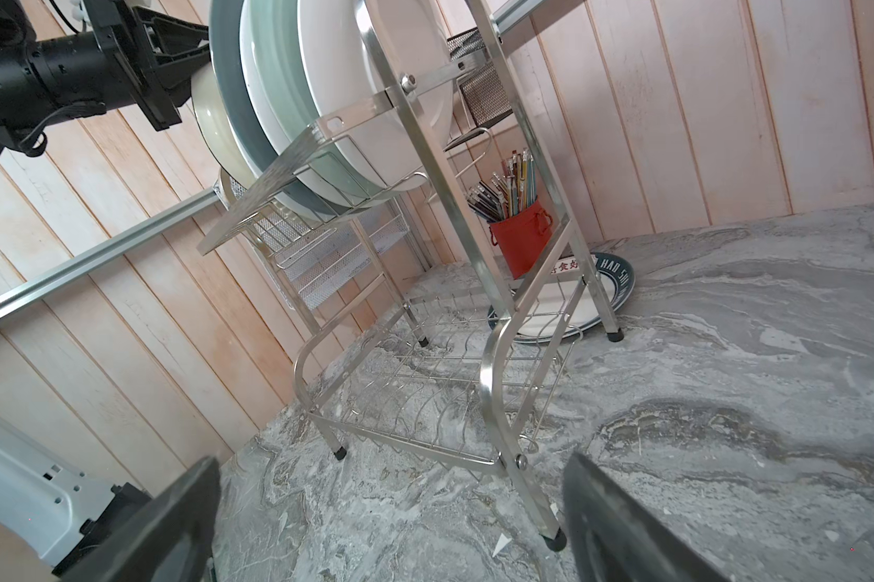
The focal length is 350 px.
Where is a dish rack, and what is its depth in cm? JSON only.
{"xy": [437, 388], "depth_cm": 51.1}
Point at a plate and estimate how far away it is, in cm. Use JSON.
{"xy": [342, 78], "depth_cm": 23.2}
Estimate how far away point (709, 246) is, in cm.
44.9
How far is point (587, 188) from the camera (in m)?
0.608
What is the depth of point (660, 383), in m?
0.332
